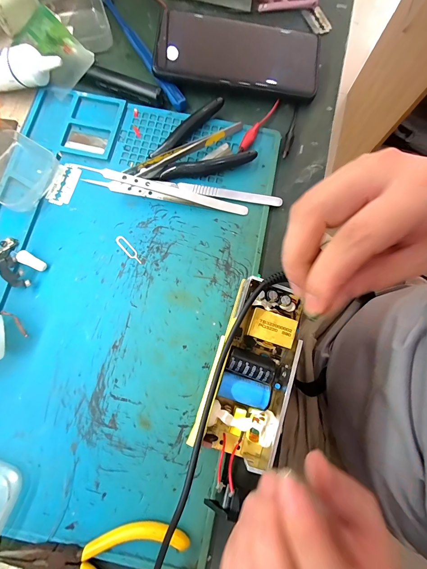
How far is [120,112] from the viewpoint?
0.258 meters

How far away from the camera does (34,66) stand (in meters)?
0.239

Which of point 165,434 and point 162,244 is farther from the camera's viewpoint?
point 162,244

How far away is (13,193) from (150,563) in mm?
318

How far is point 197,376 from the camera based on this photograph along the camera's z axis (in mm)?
211

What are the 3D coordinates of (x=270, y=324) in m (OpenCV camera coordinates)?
(0.043, 0.030, 0.195)

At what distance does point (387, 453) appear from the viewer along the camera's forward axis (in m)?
0.264

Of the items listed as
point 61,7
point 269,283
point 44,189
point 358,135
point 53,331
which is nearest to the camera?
point 269,283

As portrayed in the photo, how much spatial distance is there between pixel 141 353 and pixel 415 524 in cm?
31.3

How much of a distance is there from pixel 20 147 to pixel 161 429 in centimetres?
28.6

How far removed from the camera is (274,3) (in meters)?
0.290

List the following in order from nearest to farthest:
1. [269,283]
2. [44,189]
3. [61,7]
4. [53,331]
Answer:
[269,283] → [53,331] → [44,189] → [61,7]

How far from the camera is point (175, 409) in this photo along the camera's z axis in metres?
0.205

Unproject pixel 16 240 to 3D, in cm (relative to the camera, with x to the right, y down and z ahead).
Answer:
(-17.3, -3.9, 22.6)

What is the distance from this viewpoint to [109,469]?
0.643 feet

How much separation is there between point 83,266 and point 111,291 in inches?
1.35

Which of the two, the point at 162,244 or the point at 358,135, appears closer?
the point at 162,244

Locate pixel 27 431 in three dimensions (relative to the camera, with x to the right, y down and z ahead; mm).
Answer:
(-145, 115, 200)

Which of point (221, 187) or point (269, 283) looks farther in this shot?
point (221, 187)

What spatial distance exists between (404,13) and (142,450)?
126.1 centimetres

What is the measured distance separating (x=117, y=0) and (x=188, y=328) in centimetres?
39.5

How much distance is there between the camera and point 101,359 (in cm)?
21.2

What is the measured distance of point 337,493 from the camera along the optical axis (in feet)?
0.439
